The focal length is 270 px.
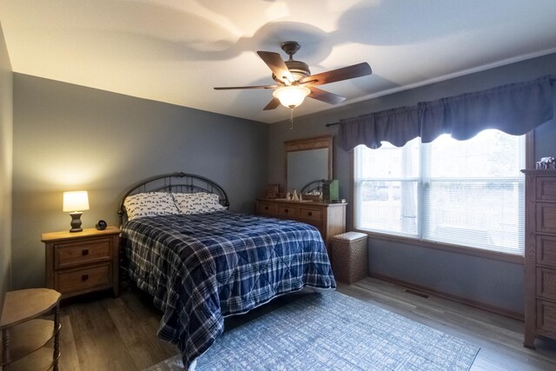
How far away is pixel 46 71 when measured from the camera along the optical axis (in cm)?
282

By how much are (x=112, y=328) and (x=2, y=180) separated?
1.48 m

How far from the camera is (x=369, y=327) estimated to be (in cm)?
233

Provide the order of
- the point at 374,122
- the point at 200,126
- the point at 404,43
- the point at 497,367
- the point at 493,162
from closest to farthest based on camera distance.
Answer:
the point at 497,367 < the point at 404,43 < the point at 493,162 < the point at 374,122 < the point at 200,126

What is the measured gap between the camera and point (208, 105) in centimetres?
405

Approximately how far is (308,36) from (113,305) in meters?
3.19

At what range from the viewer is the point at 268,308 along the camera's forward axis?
105 inches

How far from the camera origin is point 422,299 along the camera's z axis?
2934 mm

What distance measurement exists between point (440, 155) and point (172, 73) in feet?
10.3

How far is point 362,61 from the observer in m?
2.54

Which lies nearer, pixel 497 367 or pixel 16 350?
pixel 16 350

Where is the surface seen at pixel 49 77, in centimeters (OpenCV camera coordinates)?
(-258, -121, 299)

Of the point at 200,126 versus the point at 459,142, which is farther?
the point at 200,126

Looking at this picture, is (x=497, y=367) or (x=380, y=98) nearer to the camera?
(x=497, y=367)

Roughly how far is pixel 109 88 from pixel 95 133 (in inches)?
23.3

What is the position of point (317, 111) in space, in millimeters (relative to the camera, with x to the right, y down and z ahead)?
(651, -1216, 4367)

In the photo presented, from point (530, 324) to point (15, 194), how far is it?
4911 millimetres

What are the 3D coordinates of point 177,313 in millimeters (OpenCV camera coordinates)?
(-735, 935, 1942)

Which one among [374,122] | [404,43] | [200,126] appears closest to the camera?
[404,43]

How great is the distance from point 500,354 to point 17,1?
419 centimetres

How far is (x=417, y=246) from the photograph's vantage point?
3.21 m

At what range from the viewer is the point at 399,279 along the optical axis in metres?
3.37

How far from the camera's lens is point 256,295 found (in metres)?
2.29
